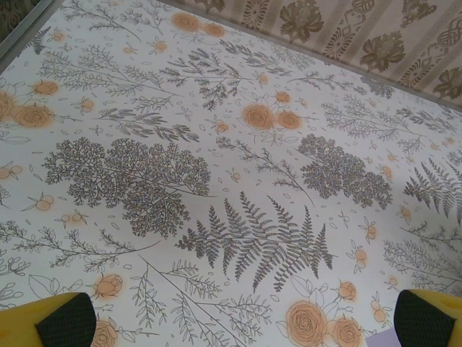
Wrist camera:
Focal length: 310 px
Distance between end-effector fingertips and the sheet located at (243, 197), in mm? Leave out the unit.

234

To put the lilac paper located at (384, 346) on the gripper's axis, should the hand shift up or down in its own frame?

down

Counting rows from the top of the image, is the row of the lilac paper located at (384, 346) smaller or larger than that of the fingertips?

larger

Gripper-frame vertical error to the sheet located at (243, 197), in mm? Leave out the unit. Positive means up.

-76

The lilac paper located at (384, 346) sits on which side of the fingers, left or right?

right

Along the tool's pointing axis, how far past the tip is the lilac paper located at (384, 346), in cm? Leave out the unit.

12.8

